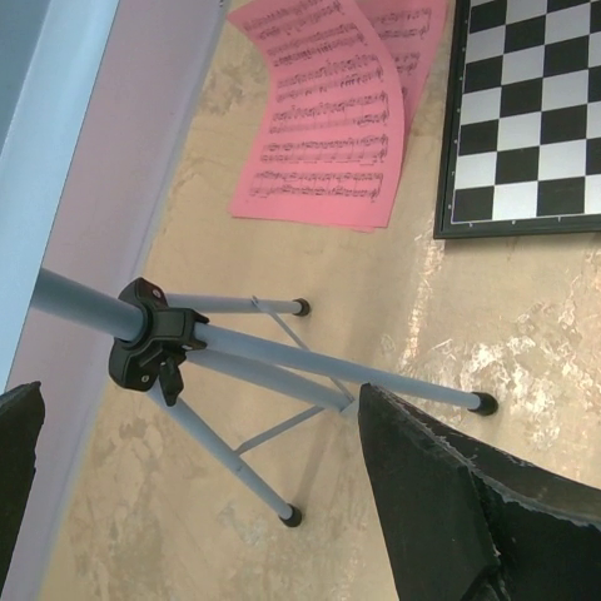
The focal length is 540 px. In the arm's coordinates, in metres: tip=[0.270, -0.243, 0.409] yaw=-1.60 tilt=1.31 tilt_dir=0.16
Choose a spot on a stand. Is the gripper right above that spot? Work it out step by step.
Stand: at (155, 324)
Where the gripper would land: (490, 489)
Offset right in the picture ≈ -0.093 m
Offset up in the picture ≈ 0.066 m
Picture right, in the arm's axes = (cos(yaw), sin(yaw)) = (cos(-1.60), sin(-1.60)) = (-0.029, -1.000)
Picture up, in the arm's axes = (-sin(yaw), cos(yaw)) = (1.000, -0.029)
Move = offset right × picture right + offset up × picture up = -0.093 × (-0.029, -1.000) + 0.066 × (1.000, -0.029) = (0.069, 0.091) m
New position = tip + move = (0.270, -0.243) + (0.069, 0.091) = (0.339, -0.152) m
Length of the move = √(0.069² + 0.091²) = 0.114 m
Lined up (within 0.02 m)? 0.114 ≥ 0.02, so no
